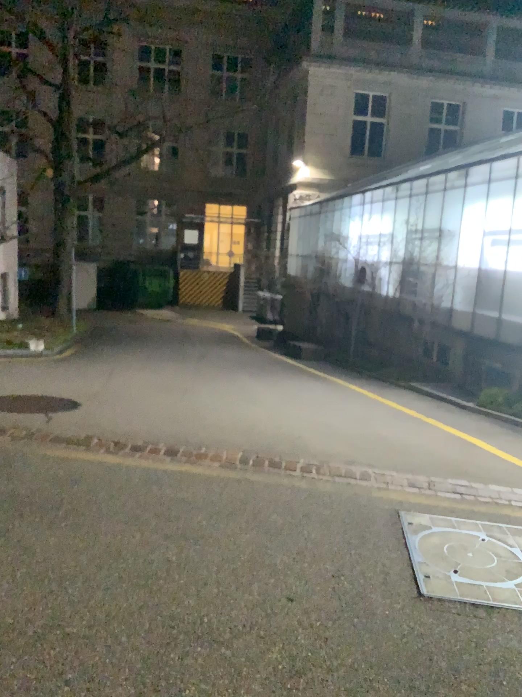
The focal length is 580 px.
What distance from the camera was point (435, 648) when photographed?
2.69 metres

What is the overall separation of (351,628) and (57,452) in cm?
287

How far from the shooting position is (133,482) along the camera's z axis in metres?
4.28

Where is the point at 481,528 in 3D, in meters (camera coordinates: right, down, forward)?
(1.51, 1.27, 3.97)

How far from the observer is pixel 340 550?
3525 millimetres

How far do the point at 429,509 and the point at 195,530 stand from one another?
1761 millimetres

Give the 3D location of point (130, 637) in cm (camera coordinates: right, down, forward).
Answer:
(-57, 130, 257)

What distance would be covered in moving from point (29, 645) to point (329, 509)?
220cm

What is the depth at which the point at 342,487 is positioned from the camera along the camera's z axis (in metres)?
4.55

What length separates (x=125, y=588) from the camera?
115 inches

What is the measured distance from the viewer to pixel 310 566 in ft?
10.8

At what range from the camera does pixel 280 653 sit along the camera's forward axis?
257cm

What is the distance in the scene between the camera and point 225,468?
4734mm

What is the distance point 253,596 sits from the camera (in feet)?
9.73

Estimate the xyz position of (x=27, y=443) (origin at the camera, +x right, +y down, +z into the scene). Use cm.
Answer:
(-193, 85, 483)
